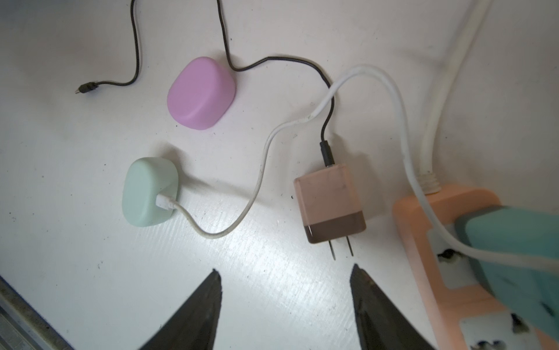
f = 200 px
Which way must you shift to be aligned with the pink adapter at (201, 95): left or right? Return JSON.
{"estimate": "left"}
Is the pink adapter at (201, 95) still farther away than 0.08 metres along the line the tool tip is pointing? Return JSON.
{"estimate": true}
